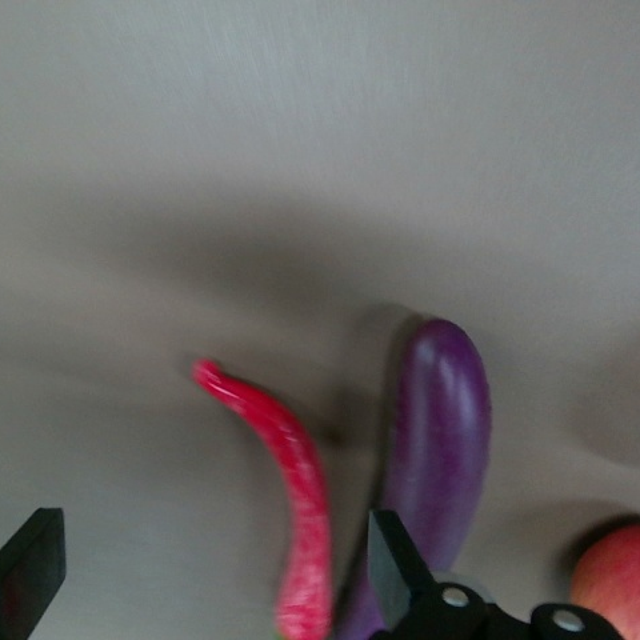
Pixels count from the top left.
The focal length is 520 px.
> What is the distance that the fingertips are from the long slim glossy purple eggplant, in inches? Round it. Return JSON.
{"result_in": 4}
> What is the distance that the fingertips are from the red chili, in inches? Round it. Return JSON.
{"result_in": 5}
